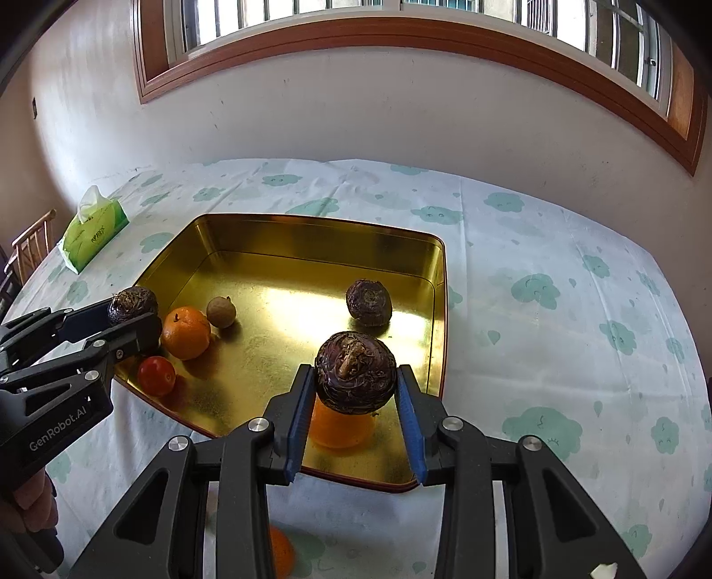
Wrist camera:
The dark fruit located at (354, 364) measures 34 mm across.
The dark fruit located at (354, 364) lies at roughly 108 mm from the camera.
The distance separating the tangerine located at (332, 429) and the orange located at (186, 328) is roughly 125 mm.
